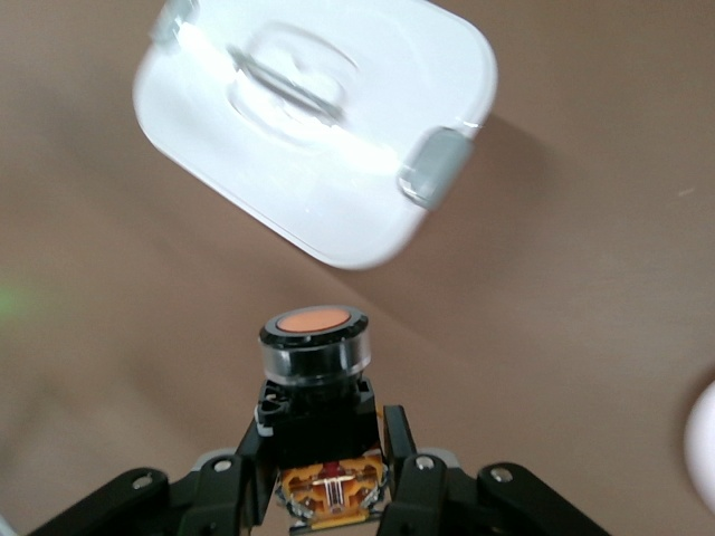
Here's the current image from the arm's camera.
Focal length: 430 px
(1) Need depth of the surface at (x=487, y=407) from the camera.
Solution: 48.0 centimetres
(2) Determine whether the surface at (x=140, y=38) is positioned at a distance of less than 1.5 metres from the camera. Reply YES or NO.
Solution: YES
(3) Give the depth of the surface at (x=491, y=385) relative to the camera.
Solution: 48.0 centimetres
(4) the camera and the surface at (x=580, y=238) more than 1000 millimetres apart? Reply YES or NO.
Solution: NO
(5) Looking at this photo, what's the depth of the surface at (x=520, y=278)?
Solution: 47.8 centimetres
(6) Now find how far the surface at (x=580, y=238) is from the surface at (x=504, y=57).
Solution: 22.5 centimetres
